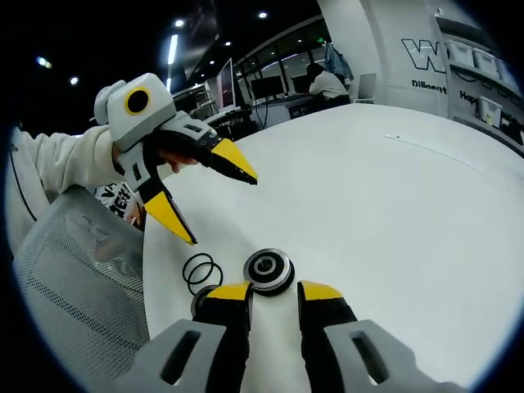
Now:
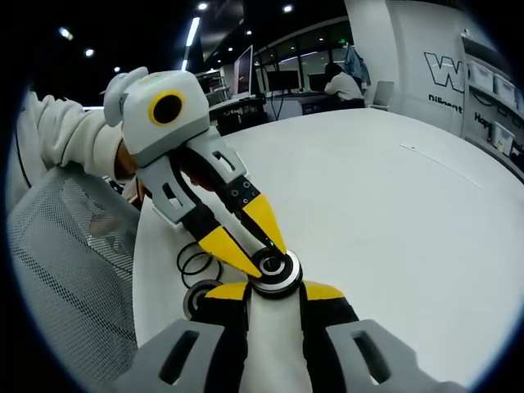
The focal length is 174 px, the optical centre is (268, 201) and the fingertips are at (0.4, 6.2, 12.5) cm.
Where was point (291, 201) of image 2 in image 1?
[283, 203]
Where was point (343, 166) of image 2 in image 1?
[330, 165]
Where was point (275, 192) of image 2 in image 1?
[268, 196]
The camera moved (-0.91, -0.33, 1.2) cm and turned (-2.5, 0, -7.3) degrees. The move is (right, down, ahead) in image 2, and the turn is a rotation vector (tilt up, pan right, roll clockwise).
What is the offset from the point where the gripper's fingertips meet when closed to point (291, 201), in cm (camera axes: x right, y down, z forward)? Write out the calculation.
Match in image 1: (283, 203)
Lens distortion: small
Corrected for the turn = (283, 203) rotated by (2.5, 0, 7.3) degrees = (283, 197)
Parallax in x = 283 - 291 = -8 px, too small to triangulate
Estimated depth ≈ 21.8 cm
Right of the camera = (x - centre x) × depth / focal length = (291 - 268) × 21.8 / 174 = 2.9 cm
Down from the camera = (y - centre y) × depth / focal length = (201 - 201) × 21.8 / 174 = 0.0 cm
From the fingertips = (right, down, depth) - fingertips = (2.9, 0.0, 21.8) - (0.4, 6.2, 12.5) = (2.5, -6.2, 9.3) cm
Between the fingers? no
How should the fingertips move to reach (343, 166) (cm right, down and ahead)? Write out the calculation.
Match in image 1: (330, 165)
Lens distortion: small
Corrected for the turn = (330, 165) rotated by (2.5, 0, 7.3) degrees = (335, 165)
Parallax in x = 335 - 343 = -8 px, too small to triangulate
Estimated depth ≈ 26.9 cm
Right of the camera ≈ 12.6 cm
Down from the camera ≈ -5.8 cm
From the fingertips = (right, down, depth) - fingertips = (12.6, -5.8, 26.9) - (0.4, 6.2, 12.5) = (12.2, -12.0, 14.4) cm
Between the fingers? no
